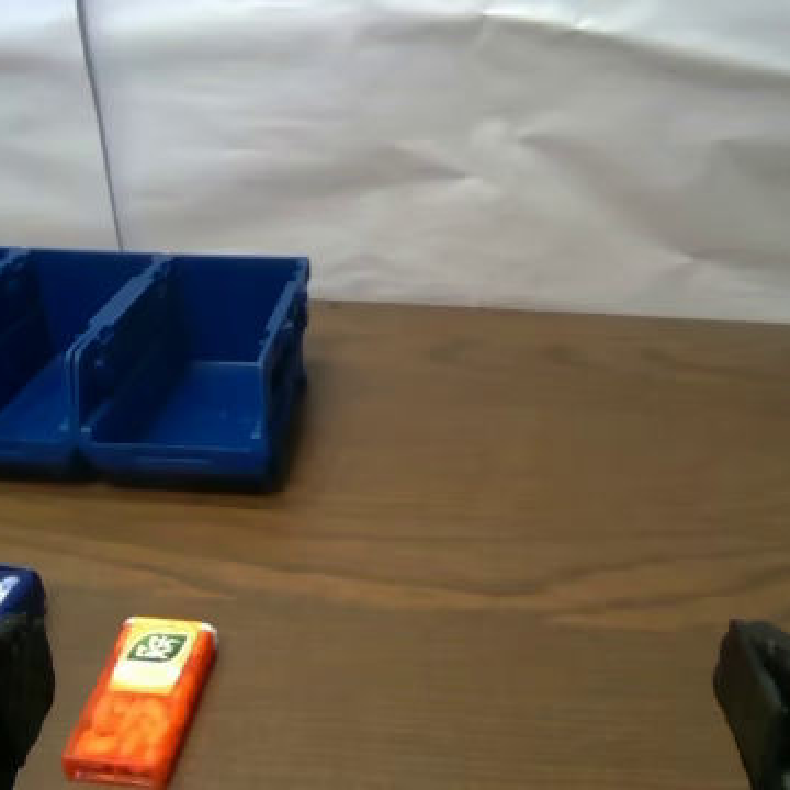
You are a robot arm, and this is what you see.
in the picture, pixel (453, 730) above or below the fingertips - Below.
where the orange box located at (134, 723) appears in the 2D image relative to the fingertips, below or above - Below.
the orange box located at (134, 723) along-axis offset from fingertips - 9 centimeters.
